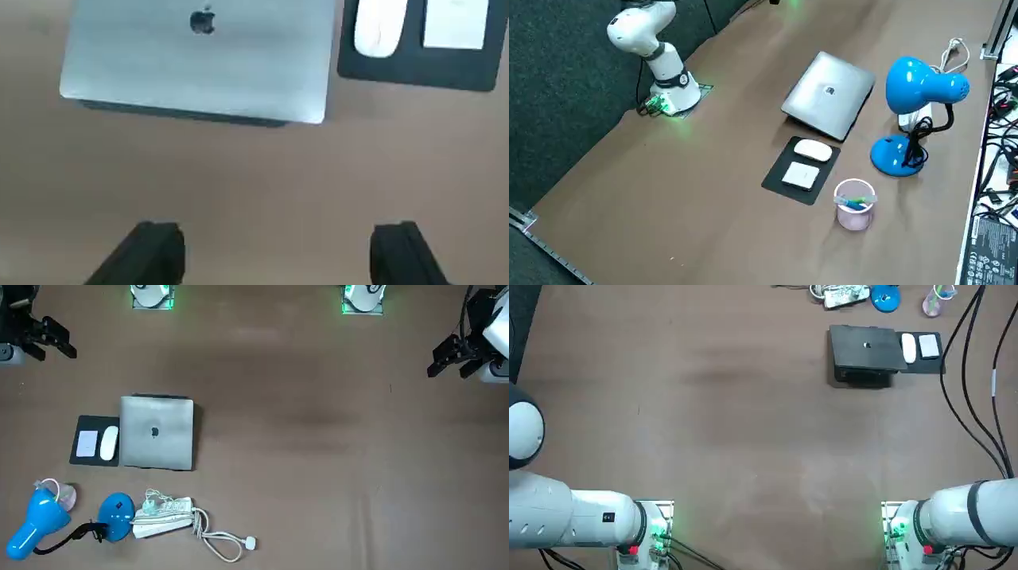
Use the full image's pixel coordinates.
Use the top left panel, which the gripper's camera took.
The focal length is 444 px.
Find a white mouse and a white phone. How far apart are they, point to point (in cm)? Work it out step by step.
White mouse: pixel (382, 11), depth: about 53.9 cm
White phone: pixel (457, 11), depth: about 55.4 cm
Gap across the image: about 9.6 cm
Depth gap = 55.4 - 53.9 = 1.5 cm
Distance = sqrt(gap across the image^2 + depth gap^2) = sqrt(9.6^2 + 1.5^2) = 9.7 cm
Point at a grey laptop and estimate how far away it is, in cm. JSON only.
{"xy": [200, 21], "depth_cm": 51.4}
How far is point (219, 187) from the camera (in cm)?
63.1
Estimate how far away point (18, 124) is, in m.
0.62
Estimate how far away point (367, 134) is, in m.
0.60
